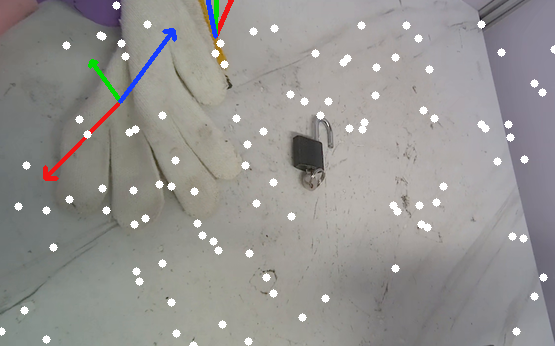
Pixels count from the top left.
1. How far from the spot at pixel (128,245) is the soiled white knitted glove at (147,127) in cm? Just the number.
7.5
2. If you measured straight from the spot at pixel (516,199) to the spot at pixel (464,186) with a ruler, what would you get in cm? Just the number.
18.0
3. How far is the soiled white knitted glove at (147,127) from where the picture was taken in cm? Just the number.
24.1
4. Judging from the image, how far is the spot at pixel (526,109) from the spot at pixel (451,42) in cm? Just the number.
21.6
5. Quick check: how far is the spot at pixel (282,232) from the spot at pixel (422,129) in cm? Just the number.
27.9
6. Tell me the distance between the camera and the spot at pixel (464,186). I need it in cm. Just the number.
47.6
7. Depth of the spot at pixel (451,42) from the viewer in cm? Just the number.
57.6
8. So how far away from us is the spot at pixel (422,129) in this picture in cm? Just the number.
45.5
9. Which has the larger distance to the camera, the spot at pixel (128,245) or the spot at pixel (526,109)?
spot at pixel (526,109)
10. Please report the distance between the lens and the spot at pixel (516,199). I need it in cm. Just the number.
56.3
